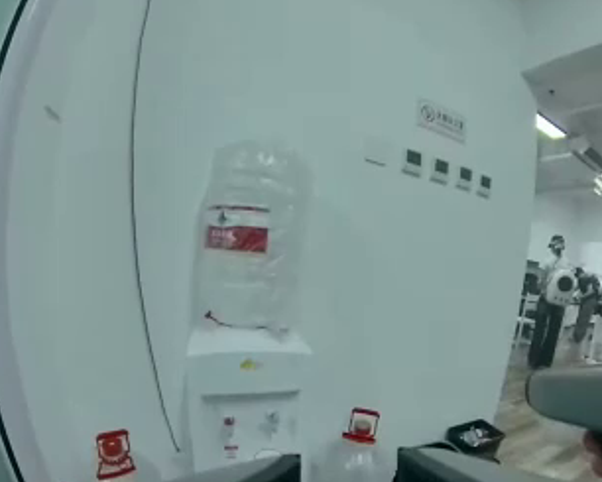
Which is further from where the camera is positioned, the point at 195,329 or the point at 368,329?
the point at 368,329

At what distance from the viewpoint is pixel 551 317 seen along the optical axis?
2.809 metres

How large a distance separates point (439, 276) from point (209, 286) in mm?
863

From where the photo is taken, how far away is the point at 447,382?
1.121 meters

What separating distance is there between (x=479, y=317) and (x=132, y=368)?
4.479ft

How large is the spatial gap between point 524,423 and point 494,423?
0.853 ft

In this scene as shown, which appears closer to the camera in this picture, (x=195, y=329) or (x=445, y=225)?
(x=195, y=329)

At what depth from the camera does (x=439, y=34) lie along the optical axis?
1.068m

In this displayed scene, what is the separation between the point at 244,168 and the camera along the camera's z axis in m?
0.663

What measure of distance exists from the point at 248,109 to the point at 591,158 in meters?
4.543

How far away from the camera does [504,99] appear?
3.867 feet

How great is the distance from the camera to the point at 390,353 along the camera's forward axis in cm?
103.1

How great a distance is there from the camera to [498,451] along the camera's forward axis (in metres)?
1.253

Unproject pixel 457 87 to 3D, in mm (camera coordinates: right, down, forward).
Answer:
(610, -660, 1094)

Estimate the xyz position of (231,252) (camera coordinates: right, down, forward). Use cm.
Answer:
(-15.2, 2.4, 65.3)

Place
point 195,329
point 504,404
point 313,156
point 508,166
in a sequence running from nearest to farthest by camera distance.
1. point 195,329
2. point 313,156
3. point 508,166
4. point 504,404

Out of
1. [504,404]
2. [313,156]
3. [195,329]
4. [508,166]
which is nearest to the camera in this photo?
[195,329]

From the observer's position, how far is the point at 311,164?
0.938 metres

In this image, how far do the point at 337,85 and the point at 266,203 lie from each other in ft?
1.819

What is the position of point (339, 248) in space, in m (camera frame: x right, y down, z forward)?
(0.124, 0.024, 0.969)

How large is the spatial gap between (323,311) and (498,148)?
1.070 m

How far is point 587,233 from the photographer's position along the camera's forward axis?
12.988 ft

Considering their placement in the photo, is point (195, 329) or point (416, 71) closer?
point (195, 329)
